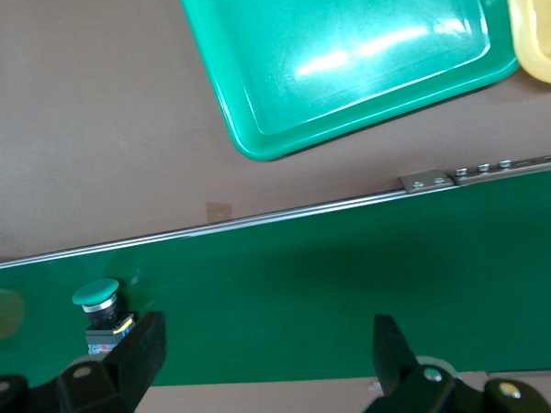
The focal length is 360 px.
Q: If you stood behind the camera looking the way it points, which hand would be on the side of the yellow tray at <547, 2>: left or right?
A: right
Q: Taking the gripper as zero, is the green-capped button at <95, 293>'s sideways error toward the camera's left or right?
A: left
